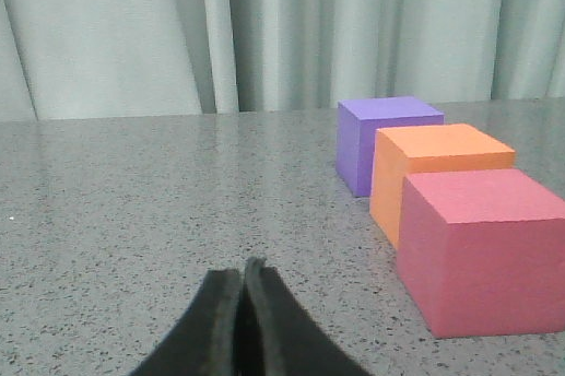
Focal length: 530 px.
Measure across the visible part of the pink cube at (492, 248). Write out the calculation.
Real span: about 7.9 cm
Opposite edges: (489, 171), (496, 333)
Span in the image = sqrt((496 - 489)^2 + (333 - 171)^2) = 162 px
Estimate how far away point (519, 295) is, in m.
0.237
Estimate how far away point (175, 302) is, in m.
0.279
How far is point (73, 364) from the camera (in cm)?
23.9
